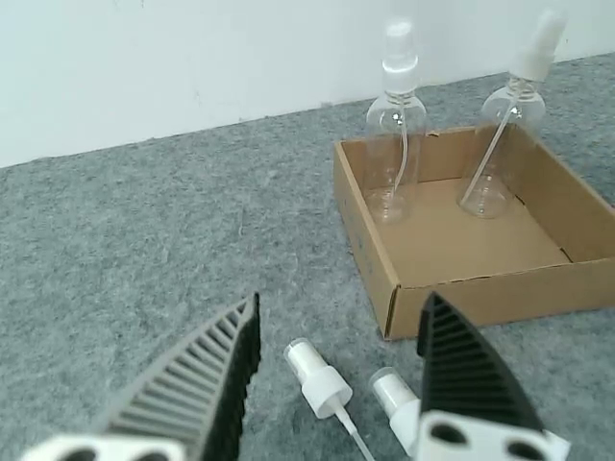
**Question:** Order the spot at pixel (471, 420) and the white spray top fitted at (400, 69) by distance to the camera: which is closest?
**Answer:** The spot at pixel (471, 420).

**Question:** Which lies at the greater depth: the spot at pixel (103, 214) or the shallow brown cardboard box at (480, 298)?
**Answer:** The spot at pixel (103, 214).

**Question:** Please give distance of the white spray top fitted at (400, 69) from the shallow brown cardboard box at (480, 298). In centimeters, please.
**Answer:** It's about 14.0 cm.

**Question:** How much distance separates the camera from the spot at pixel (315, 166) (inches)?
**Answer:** Somewhere near 14.8 in.

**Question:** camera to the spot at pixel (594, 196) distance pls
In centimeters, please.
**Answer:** It's roughly 27.9 cm from the lens.

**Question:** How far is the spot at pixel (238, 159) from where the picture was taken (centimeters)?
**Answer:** It's about 38.6 cm away.

